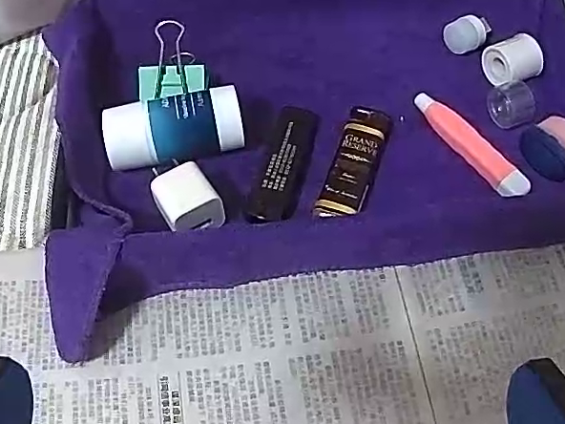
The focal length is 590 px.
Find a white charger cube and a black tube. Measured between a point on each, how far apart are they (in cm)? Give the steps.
White charger cube: at (186, 200), depth ≈ 28.5 cm
Black tube: at (280, 163), depth ≈ 31.5 cm
Difference across the image ≈ 5.0 cm
Depth difference = 31.5 - 28.5 = 3.0 cm
Total distance = sqrt(difference across the image^2 + depth difference^2) = sqrt(5.0^2 + 3.0^2) = 5.8 cm
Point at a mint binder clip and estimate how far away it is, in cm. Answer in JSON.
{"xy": [171, 70], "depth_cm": 34.8}
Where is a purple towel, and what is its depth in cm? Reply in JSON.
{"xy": [336, 21], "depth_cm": 39.4}
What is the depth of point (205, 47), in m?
0.386
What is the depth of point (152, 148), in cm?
30.8
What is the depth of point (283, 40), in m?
0.389
